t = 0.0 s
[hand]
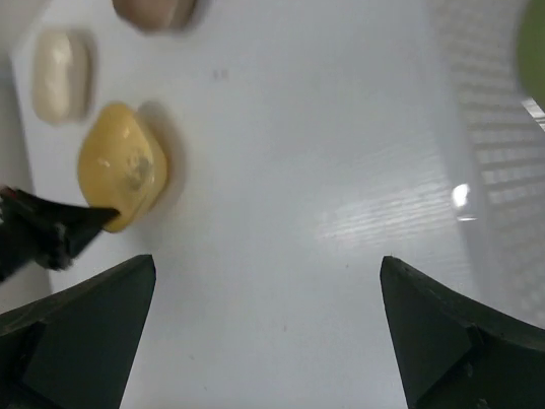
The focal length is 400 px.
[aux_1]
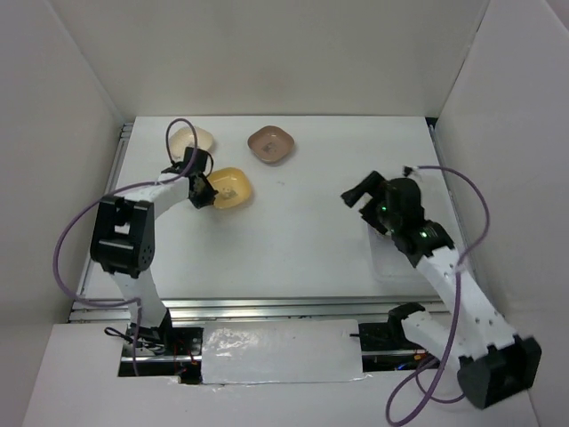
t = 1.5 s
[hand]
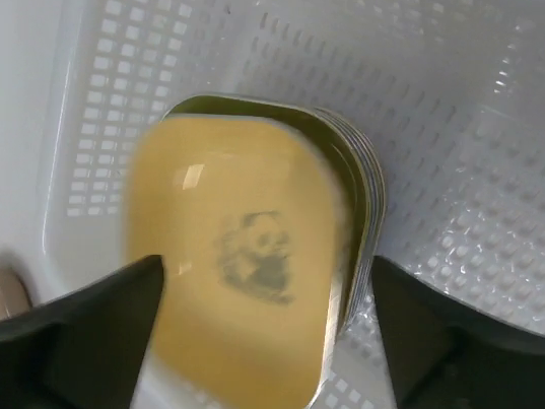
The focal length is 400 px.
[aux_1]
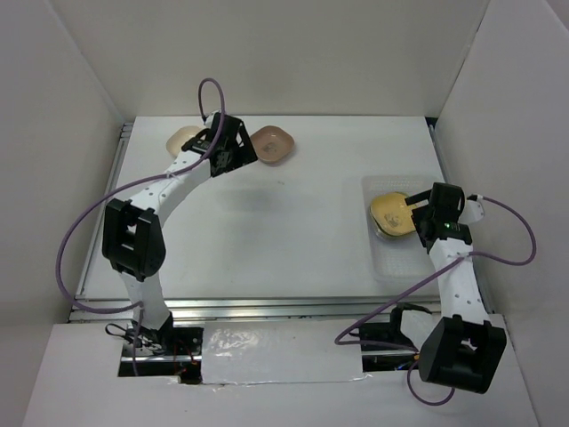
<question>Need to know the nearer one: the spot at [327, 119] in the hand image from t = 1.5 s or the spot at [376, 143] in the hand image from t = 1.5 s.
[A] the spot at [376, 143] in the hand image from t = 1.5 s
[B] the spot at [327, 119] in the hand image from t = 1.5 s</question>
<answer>[B] the spot at [327, 119] in the hand image from t = 1.5 s</answer>
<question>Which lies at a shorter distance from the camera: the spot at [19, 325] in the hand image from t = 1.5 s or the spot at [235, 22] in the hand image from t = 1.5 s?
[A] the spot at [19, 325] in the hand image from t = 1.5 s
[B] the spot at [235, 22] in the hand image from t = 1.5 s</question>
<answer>[A] the spot at [19, 325] in the hand image from t = 1.5 s</answer>
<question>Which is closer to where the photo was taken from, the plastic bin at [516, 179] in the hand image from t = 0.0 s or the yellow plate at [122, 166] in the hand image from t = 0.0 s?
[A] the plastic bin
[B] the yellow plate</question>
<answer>[A] the plastic bin</answer>
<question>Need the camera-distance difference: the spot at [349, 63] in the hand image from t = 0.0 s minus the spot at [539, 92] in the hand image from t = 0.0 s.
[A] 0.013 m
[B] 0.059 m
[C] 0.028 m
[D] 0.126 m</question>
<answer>[D] 0.126 m</answer>
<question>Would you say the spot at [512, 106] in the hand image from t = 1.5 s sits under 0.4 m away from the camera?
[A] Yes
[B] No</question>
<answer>[A] Yes</answer>
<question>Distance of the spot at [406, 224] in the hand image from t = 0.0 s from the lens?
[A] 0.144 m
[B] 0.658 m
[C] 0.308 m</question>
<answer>[C] 0.308 m</answer>
